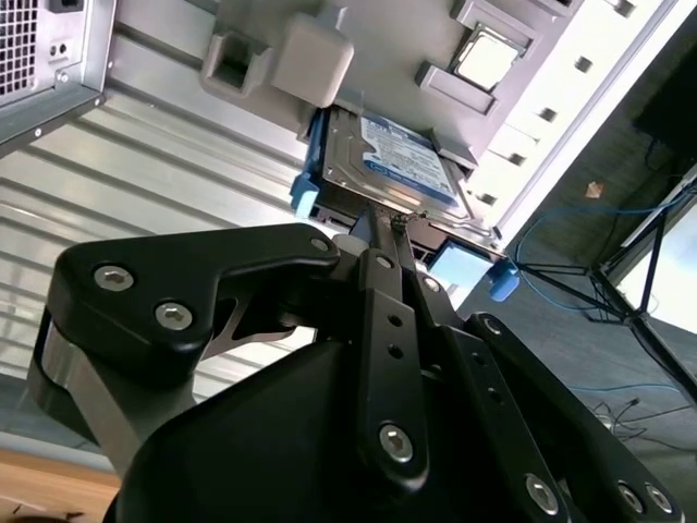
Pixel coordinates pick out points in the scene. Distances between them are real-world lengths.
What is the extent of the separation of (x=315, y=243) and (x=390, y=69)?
23.2cm

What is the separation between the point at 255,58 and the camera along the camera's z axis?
0.264 metres

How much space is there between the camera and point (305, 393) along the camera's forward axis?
0.074 metres

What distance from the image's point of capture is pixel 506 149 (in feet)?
1.125

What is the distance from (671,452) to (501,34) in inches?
95.52

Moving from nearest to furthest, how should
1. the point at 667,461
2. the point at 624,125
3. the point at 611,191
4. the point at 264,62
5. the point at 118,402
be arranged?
the point at 118,402
the point at 264,62
the point at 624,125
the point at 611,191
the point at 667,461

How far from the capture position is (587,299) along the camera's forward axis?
1145 millimetres

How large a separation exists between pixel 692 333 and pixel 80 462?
6.060 ft

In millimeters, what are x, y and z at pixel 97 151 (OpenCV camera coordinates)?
(-200, -86, 343)

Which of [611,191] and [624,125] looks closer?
[624,125]

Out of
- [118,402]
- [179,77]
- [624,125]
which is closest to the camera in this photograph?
[118,402]

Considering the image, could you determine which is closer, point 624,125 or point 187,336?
point 187,336

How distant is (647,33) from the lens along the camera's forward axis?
0.296 metres

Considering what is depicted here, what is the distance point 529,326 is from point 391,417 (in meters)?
1.633

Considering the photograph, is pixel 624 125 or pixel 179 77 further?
pixel 624 125

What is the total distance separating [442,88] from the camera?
0.993 feet

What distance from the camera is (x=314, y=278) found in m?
0.108

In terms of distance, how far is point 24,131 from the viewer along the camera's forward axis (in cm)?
23.5

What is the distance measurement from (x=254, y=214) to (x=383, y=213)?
236mm

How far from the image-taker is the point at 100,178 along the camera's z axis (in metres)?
0.355

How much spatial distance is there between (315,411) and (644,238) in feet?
4.517

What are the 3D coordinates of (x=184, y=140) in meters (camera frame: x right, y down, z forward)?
(-0.128, -0.094, 0.338)

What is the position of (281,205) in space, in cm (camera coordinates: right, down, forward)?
(-5.6, -4.6, 37.0)
